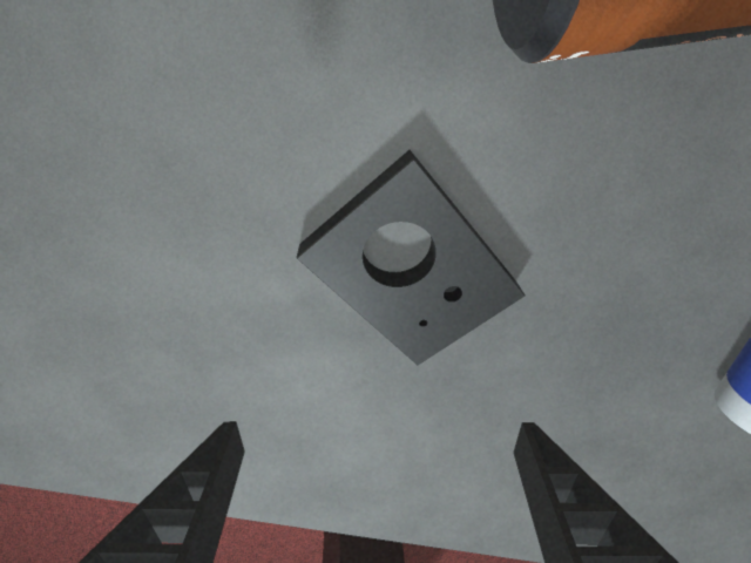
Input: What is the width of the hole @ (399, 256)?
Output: 3.2cm
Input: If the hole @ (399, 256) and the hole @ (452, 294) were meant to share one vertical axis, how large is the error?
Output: 3.2cm
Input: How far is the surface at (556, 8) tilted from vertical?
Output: 32°
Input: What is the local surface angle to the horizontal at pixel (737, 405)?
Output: 85°
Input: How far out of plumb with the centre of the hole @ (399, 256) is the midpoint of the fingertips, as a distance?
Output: 2.2cm
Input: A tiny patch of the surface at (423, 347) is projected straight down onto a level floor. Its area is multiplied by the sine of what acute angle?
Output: 90°
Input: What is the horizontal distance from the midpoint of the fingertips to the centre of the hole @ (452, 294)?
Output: 3.8cm
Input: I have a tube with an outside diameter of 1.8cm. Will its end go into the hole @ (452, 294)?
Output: no
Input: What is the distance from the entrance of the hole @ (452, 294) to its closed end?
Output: 0.8cm
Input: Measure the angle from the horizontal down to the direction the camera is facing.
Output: 58°
